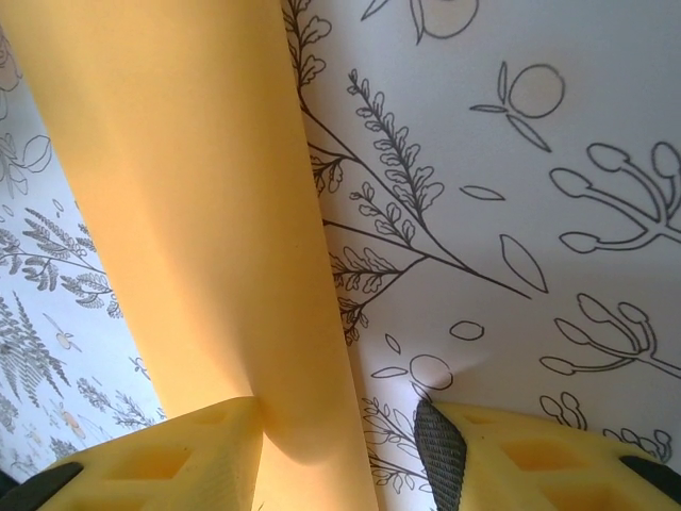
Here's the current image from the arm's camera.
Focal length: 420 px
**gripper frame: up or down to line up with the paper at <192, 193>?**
up

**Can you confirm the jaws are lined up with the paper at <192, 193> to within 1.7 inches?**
no

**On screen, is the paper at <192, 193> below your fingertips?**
no

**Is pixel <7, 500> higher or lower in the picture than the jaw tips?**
lower

